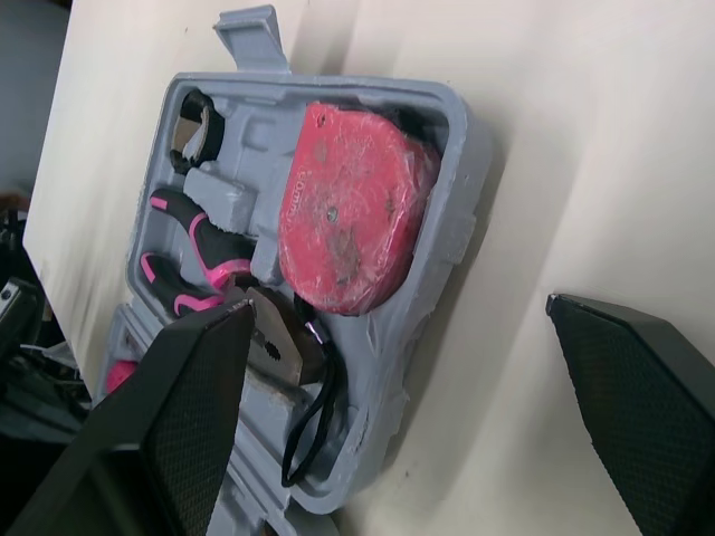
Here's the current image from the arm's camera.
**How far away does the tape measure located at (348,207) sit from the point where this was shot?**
121 mm.

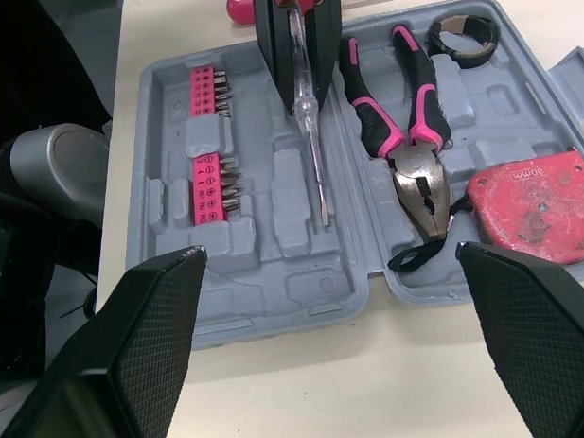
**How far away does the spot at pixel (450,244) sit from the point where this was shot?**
186 mm.

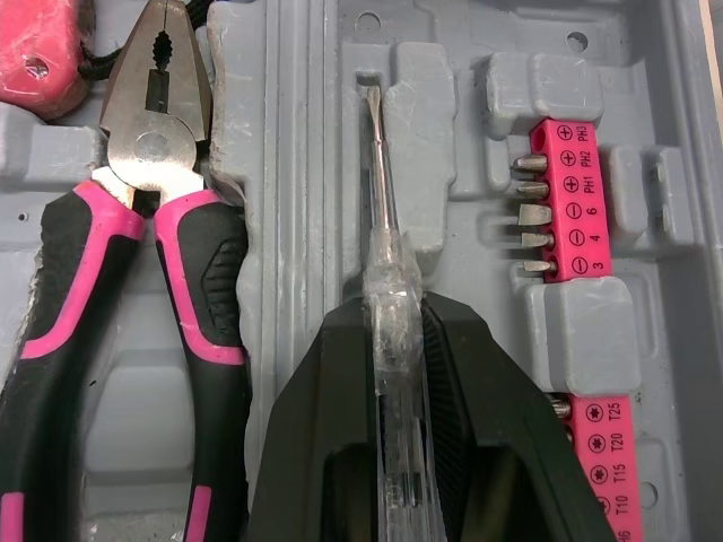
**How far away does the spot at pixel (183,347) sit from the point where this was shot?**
115 mm.

